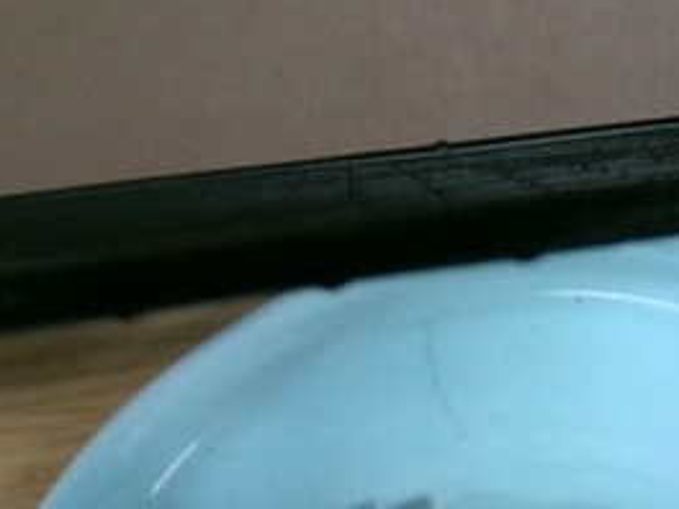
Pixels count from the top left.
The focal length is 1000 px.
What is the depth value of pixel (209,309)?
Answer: Roughly 6.4 inches.
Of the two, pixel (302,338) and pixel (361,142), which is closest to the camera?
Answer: Pixel (302,338), it seems.
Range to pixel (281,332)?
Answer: The depth is 6.1 inches.
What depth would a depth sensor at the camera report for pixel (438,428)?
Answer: 6.4 inches.
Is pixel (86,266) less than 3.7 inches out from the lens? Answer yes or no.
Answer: No.
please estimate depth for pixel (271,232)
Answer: Its depth is about 6.0 inches.
